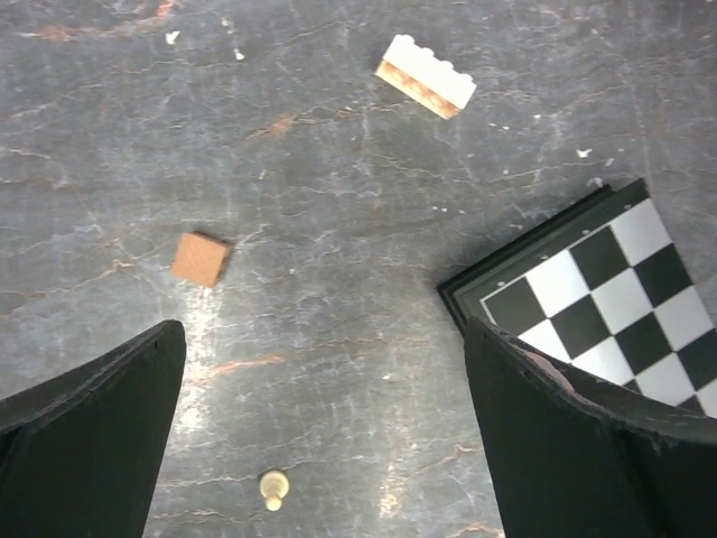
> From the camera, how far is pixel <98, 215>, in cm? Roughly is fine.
33 cm.
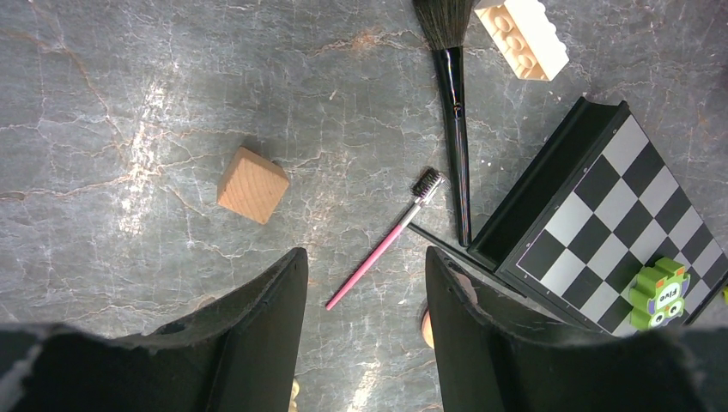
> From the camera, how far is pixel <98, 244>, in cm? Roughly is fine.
21 cm.
